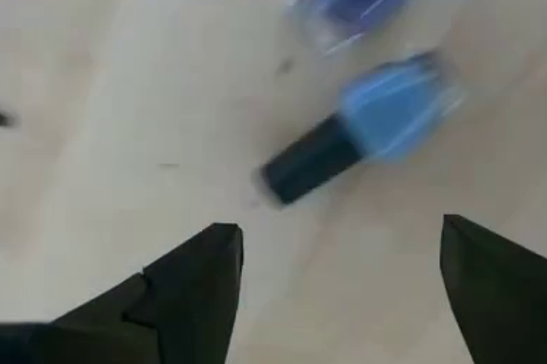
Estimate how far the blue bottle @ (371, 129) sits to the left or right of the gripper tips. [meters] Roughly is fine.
Should be 0.01 m to the right.
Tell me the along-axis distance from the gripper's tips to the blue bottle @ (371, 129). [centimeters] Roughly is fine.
Around 3 cm to go.
